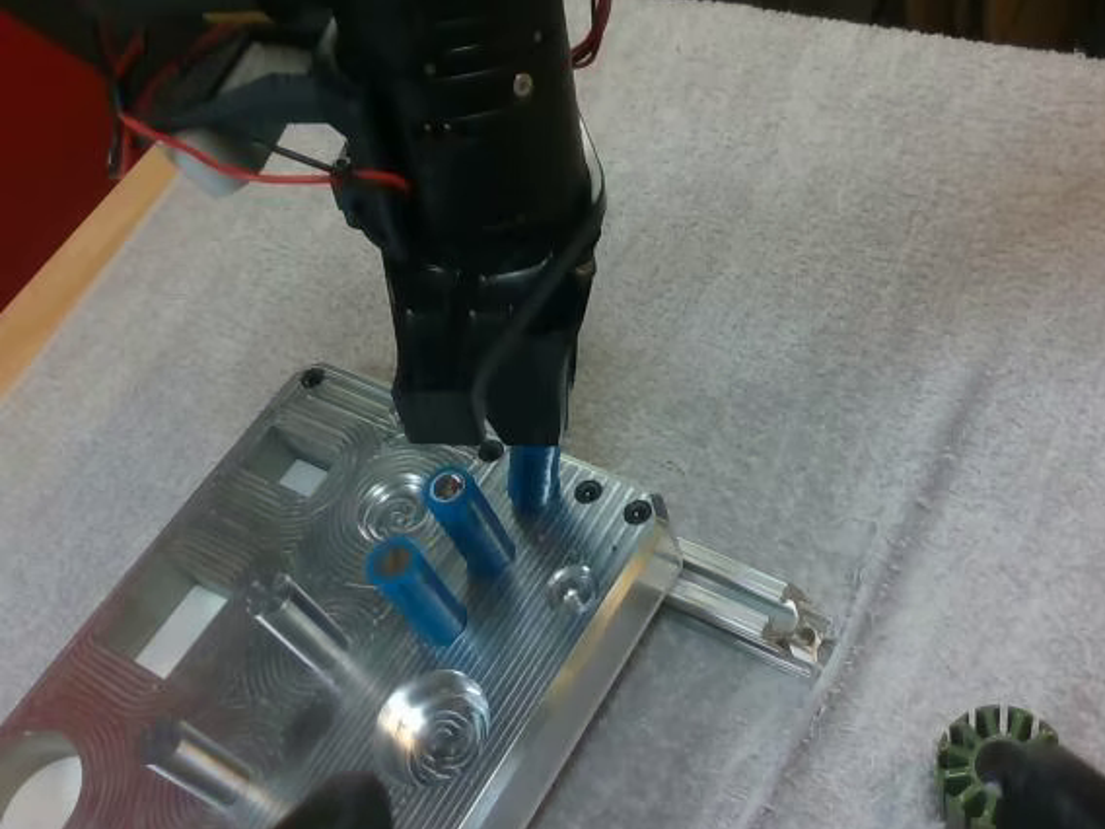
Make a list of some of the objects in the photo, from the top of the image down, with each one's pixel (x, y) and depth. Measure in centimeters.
1. silver metal cylinder: [286, 612]; 39.2 cm
2. silver metal cylinder: [176, 752]; 36.8 cm

